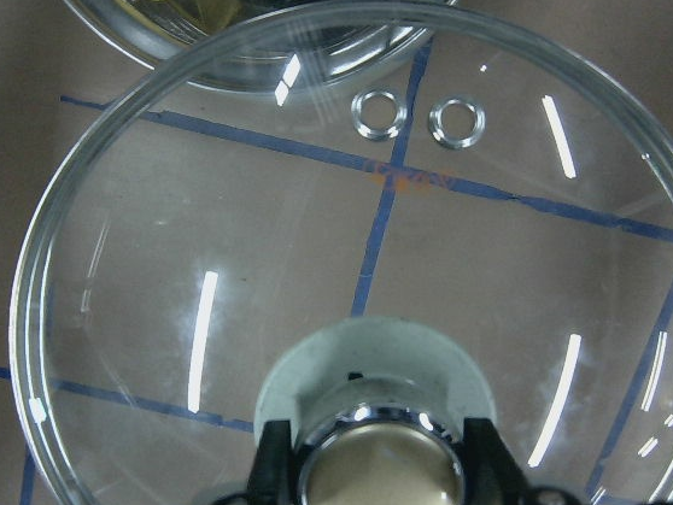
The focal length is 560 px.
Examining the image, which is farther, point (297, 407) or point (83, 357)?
point (83, 357)

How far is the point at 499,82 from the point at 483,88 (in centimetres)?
1.2

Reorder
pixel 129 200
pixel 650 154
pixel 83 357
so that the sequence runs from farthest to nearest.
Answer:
1. pixel 83 357
2. pixel 129 200
3. pixel 650 154

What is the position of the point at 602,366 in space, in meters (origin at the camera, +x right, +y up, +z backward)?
(0.213, -0.092, -0.449)

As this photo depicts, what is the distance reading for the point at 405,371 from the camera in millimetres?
160

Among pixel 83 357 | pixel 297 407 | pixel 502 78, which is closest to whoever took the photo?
pixel 297 407

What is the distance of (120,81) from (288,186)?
0.466 feet

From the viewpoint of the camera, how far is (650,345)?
0.443 metres

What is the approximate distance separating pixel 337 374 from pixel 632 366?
0.377m

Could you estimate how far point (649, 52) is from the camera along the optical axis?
38.6 cm

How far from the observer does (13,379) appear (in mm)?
190

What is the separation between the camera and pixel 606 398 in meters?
0.456

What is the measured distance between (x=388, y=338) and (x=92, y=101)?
13.36 inches

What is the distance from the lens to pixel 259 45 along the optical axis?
0.186 metres

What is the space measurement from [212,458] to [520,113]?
1.148ft

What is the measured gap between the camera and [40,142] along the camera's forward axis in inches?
16.37

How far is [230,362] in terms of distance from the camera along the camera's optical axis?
458 millimetres

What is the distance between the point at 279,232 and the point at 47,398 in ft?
0.810

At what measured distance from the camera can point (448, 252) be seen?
0.429 meters

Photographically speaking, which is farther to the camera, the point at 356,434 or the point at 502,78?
the point at 502,78

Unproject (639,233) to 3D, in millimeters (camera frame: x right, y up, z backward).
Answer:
(227, 14, -420)

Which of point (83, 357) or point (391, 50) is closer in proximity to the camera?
point (391, 50)

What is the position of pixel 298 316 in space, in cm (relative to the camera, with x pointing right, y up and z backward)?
(-3.0, -5.1, -44.6)
